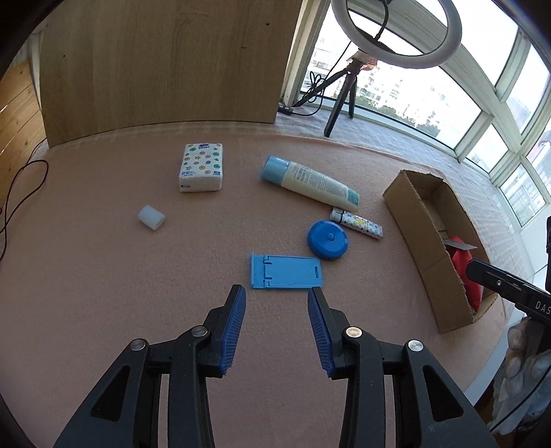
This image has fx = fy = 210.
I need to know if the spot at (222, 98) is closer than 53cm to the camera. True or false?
true
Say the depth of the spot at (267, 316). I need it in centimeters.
19.5cm
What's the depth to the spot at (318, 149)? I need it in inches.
14.5in
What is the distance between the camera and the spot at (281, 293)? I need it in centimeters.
21.1cm
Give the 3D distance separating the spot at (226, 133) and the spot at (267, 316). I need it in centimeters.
30.6cm
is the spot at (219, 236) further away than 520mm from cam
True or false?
false
